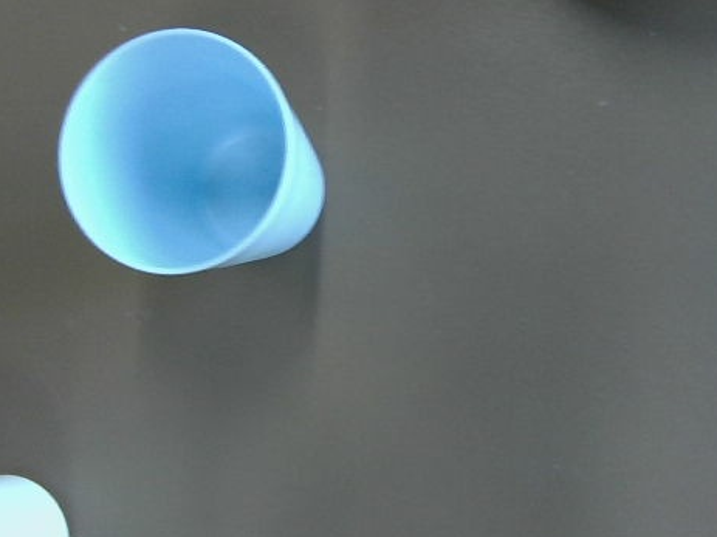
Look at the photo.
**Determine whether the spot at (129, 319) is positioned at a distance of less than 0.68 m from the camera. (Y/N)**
Y

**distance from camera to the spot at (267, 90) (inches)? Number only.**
10.1

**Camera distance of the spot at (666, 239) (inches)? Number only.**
10.7

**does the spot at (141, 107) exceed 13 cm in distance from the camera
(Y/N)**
Y

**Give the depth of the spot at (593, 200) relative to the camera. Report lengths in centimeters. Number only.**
27.7

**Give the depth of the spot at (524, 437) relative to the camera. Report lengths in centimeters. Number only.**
27.7

